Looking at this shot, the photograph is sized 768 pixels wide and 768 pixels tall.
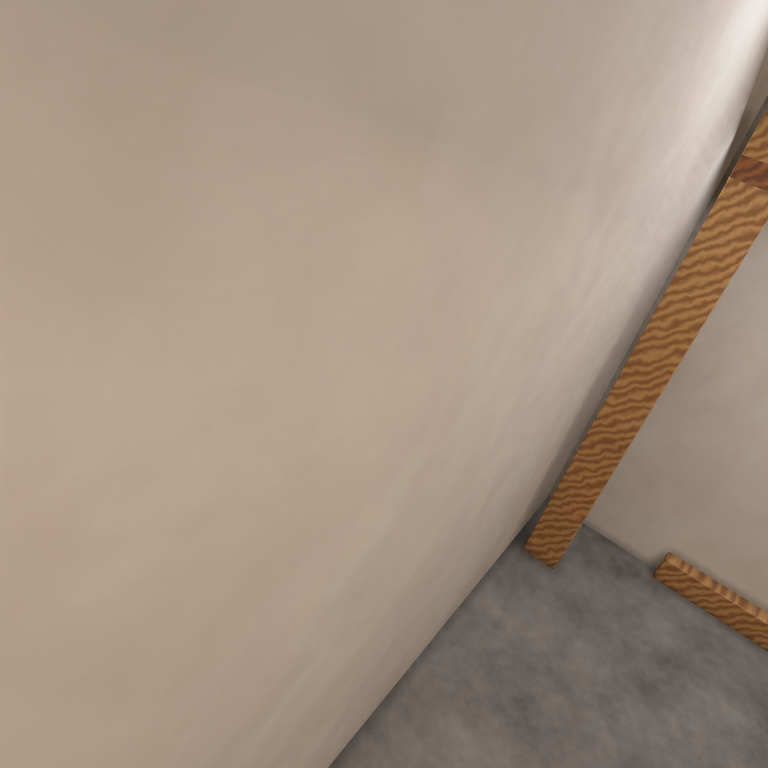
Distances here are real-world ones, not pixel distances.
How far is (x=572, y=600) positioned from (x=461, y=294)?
7.625ft

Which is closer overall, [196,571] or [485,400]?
[196,571]

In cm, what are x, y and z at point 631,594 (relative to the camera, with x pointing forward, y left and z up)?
(286.5, -112.2, -95.4)

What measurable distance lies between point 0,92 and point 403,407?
2.056 feet

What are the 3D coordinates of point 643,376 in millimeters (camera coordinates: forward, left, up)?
(2344, -963, 28)

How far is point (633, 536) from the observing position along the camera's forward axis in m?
3.056

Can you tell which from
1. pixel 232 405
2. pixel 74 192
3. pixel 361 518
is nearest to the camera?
pixel 74 192

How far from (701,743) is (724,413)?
1.265m

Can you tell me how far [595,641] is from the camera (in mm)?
2591

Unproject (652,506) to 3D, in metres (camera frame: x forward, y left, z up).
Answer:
(2.950, -1.254, -0.572)

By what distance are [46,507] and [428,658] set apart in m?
2.171

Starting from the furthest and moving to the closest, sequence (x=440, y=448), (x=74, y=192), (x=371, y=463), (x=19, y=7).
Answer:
(x=440, y=448), (x=371, y=463), (x=74, y=192), (x=19, y=7)

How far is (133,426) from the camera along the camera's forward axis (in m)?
0.429

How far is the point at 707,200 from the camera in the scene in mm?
2352

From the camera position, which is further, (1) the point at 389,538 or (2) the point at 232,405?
(1) the point at 389,538

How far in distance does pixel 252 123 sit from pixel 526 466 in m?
1.831

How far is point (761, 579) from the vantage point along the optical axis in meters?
2.771

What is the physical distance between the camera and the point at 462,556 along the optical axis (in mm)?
1944

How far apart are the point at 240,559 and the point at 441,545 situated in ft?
3.172

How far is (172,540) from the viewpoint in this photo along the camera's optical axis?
1.782ft

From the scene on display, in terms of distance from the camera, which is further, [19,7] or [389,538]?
[389,538]

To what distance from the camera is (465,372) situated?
986 mm

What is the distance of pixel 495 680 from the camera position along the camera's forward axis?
2322 millimetres
